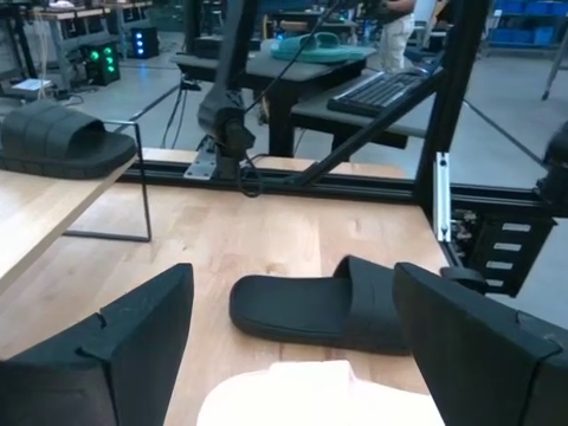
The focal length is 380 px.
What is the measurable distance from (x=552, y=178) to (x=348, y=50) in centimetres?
75.4

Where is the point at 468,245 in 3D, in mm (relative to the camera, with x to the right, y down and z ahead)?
(360, 64, 770)

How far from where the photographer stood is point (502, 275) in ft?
2.551

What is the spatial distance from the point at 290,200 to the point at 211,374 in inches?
15.51

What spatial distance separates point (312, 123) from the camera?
3.403 feet

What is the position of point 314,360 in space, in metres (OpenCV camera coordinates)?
(0.031, 0.154, 0.399)

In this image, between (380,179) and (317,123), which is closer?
(380,179)

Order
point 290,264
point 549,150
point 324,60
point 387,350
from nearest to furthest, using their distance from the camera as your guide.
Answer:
point 387,350
point 290,264
point 549,150
point 324,60

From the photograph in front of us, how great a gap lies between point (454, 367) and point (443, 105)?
64.5 centimetres

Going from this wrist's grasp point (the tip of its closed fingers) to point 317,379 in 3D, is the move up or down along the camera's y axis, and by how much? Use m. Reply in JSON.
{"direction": "down", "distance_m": 0.118}

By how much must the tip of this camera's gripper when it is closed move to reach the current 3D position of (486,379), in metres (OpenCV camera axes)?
(0.034, 0.010, -0.038)

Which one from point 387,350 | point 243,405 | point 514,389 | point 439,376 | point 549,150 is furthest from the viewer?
point 549,150

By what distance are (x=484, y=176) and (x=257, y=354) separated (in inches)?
110.55

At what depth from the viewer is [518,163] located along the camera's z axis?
3.002m

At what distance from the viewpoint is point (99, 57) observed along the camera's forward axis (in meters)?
4.639

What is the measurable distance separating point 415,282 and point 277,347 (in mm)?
344

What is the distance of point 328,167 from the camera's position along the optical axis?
28.31 inches

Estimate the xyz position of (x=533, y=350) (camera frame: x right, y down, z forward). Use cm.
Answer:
(4.0, 2.2, 6.2)

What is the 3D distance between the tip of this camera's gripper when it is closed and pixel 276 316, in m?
0.319

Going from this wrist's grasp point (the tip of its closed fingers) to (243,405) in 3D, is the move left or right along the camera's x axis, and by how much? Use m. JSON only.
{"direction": "left", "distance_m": 0.039}

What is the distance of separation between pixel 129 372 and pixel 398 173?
2.721 ft

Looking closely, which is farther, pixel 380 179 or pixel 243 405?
pixel 380 179

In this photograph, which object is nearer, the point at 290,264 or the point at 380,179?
the point at 290,264

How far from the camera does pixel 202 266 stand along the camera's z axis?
53.2 centimetres

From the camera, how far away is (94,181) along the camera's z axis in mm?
405

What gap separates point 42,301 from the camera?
1.492 ft

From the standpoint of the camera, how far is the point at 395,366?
1.303 ft
